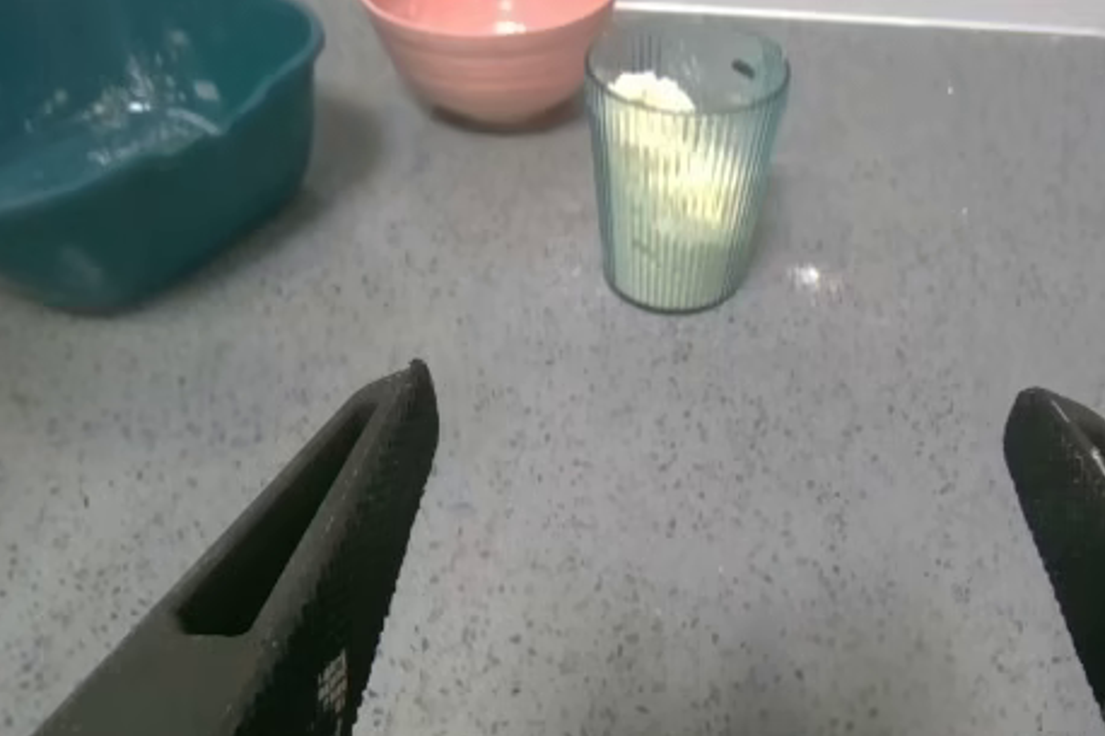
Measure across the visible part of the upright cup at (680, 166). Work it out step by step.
Actual size ≈ 7.7 cm
Endpoints: (594, 166), (770, 166)
Size in pixels = 770 - 594 = 176 px
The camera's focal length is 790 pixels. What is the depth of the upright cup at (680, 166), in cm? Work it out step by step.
Depth = focal length * actual size / size in pixels = 790 * 7.7 / 176 = 34.6 cm
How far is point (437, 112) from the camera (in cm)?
49.3
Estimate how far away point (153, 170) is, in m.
0.32
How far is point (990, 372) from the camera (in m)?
0.37
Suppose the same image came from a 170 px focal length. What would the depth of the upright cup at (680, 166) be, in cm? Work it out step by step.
Depth = focal length * actual size / size in pixels = 170 * 7.7 / 176 = 7.4 cm
